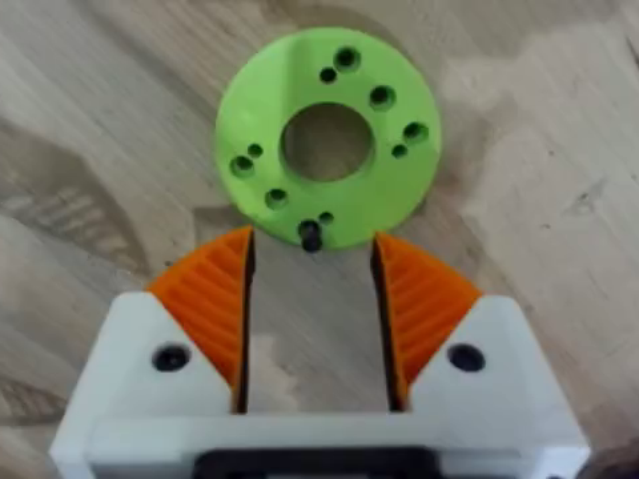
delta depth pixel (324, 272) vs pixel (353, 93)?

~5.5 cm

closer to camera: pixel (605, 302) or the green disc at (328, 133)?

The green disc at (328, 133)

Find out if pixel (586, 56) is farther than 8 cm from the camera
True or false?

True

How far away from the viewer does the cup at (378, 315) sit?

I can't spot any cup.

